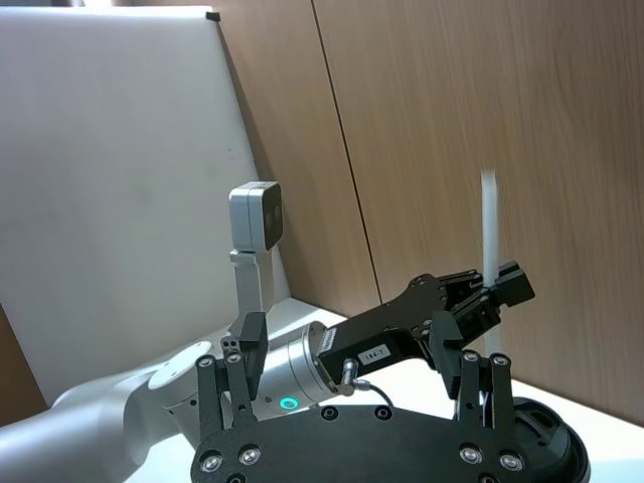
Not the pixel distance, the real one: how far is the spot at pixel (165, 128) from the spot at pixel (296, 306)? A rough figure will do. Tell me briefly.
roughly 48 centimeters
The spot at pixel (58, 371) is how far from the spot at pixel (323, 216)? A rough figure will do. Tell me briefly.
About 59 centimeters apart.
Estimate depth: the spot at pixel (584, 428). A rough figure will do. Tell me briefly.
Maybe 41 centimeters.
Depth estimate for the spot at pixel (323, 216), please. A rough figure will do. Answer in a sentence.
The spot at pixel (323, 216) sits about 76 centimeters away.
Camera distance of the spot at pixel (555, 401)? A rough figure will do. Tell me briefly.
About 45 centimeters from the camera.
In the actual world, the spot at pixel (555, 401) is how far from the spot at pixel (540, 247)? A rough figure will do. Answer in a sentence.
My estimate is 19 centimeters.
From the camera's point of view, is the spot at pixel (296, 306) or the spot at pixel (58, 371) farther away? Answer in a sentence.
The farther one is the spot at pixel (296, 306).
